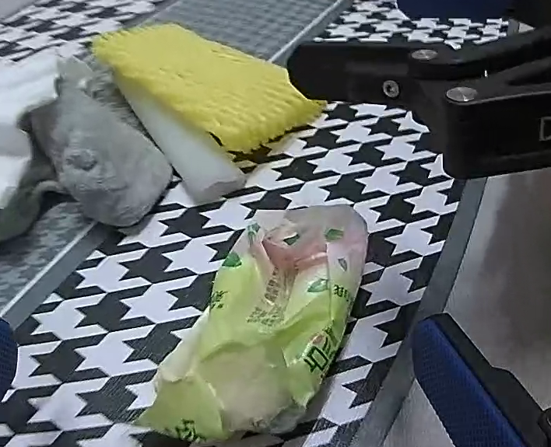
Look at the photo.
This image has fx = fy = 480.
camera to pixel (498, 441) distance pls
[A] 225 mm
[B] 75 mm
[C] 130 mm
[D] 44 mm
[B] 75 mm

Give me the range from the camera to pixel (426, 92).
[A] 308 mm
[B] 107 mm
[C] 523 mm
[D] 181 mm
[B] 107 mm

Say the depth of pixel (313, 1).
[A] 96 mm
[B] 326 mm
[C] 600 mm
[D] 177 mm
[B] 326 mm

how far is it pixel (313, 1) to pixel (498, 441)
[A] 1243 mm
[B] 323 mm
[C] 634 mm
[B] 323 mm

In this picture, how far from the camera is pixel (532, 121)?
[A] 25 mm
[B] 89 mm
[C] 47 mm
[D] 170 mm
[B] 89 mm

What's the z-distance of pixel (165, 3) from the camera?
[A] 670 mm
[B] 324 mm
[B] 324 mm

